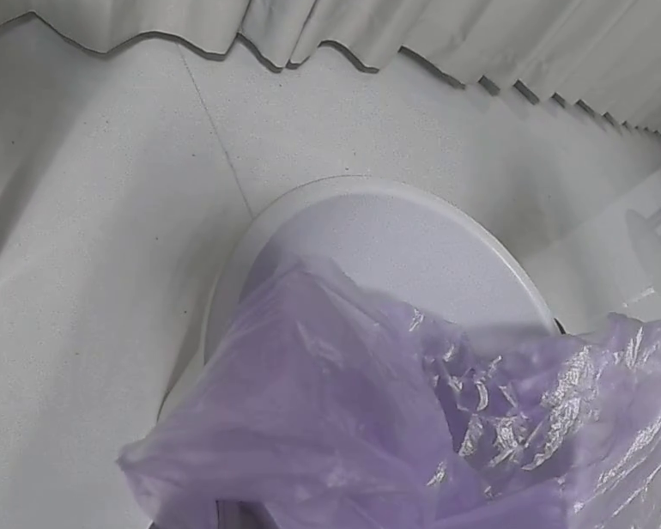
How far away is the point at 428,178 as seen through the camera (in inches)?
29.19

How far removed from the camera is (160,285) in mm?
413

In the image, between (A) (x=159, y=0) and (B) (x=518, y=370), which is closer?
(B) (x=518, y=370)

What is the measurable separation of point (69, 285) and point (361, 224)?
279mm

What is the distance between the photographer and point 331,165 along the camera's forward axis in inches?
25.06

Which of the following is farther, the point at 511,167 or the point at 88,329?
the point at 511,167

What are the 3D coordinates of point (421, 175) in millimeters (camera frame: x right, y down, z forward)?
(151, -142, 735)

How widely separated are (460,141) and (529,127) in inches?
14.49

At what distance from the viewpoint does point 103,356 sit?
35.0 centimetres

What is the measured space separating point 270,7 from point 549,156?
0.791 m

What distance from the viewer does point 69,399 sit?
1.043 ft

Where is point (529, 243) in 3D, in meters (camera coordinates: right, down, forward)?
(0.359, -0.037, 0.805)

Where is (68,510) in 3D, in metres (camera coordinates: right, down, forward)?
(-0.192, 0.195, 0.275)

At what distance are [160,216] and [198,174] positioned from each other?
0.270 feet

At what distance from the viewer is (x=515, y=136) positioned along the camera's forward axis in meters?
1.028

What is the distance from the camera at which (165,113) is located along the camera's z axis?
530 mm

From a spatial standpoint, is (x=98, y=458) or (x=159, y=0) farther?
(x=159, y=0)

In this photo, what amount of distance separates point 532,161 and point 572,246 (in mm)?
220

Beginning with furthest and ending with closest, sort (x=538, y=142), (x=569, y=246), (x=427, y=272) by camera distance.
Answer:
(x=538, y=142)
(x=569, y=246)
(x=427, y=272)

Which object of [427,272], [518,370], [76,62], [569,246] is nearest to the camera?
[518,370]

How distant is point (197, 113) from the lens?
1.829 ft

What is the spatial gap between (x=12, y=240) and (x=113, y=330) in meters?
0.137

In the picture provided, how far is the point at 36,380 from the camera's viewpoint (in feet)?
1.014
